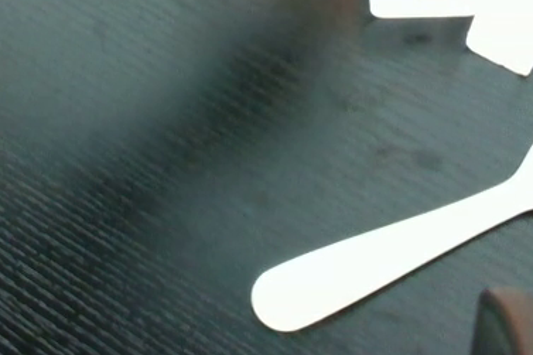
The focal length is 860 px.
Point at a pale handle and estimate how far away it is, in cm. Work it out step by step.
Location: (303, 290)
Opposite edges: (257, 313), (511, 186)
Size in pixels = sqrt((511 - 257)^2 + (313 - 186)^2) = 284 px
Real size ≈ 10.6 cm
Distance from the camera = focal length * real size / size in pixels = 860 * 10.6 / 284 = 32.1 cm
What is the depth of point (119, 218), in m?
0.316
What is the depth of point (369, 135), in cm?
33.2
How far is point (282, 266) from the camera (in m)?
0.302
